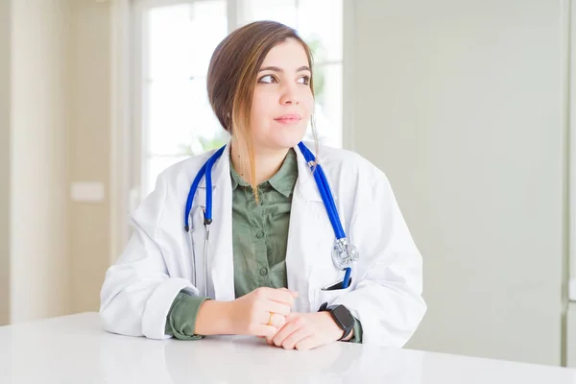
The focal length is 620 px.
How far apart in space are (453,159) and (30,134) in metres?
2.35

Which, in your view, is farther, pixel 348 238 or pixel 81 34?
pixel 81 34

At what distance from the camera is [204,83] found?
11.9 feet

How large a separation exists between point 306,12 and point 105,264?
189 centimetres

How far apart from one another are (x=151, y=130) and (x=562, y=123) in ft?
7.62

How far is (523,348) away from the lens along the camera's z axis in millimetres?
2553

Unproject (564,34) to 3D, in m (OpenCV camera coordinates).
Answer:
(1.12, -0.64, 2.49)

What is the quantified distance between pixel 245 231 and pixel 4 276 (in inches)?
99.1

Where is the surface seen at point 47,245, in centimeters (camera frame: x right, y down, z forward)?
(-142, 32, 364)

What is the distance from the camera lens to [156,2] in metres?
3.69

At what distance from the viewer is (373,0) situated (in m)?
2.90

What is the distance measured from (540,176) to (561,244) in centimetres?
29

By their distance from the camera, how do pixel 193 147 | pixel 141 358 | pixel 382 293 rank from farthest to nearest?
1. pixel 193 147
2. pixel 382 293
3. pixel 141 358

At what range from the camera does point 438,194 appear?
274 centimetres

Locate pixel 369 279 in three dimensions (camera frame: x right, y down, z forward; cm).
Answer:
(18, 19, 134)

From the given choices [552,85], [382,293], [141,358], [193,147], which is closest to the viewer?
[141,358]

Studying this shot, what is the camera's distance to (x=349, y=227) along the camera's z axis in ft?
4.58

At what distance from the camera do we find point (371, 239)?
1.38 metres

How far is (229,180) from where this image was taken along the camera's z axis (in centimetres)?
143

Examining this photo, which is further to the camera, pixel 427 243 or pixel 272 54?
pixel 427 243

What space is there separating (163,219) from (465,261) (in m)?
1.67

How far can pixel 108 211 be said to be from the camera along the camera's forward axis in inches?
146
